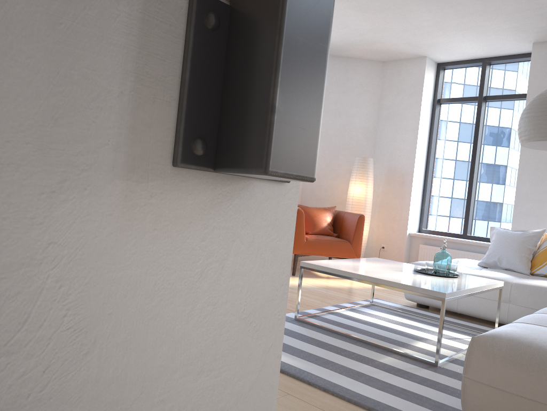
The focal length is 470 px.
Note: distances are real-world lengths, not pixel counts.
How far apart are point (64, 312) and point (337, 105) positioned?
6823 mm

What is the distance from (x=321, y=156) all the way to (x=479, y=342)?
16.6ft

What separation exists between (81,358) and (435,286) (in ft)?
9.68

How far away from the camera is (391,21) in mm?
5360

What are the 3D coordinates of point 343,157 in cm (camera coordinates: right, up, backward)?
(102, 70, -686)

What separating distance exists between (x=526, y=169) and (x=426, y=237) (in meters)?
1.49

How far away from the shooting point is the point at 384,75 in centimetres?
684

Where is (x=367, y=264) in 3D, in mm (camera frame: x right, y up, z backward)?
(738, -461, -3730)

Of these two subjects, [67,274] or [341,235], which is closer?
[67,274]

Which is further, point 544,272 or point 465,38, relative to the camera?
point 465,38

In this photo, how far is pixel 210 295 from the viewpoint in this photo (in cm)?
35

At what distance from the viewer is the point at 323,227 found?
586 centimetres

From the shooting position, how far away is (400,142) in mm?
6607

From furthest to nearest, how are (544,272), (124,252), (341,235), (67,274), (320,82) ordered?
(341,235) → (544,272) → (320,82) → (124,252) → (67,274)

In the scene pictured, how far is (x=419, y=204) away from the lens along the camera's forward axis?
6.65 meters

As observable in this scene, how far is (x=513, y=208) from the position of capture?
6020 mm

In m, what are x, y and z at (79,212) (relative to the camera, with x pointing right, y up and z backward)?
(-0.11, 0.00, -0.27)

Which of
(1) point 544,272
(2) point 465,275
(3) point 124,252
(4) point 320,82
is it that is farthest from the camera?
(1) point 544,272

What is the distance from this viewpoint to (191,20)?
1.03ft

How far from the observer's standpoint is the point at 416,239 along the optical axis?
6533 millimetres

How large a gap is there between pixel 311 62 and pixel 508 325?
7.36ft

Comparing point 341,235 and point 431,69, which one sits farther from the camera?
point 431,69

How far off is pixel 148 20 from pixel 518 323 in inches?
96.4
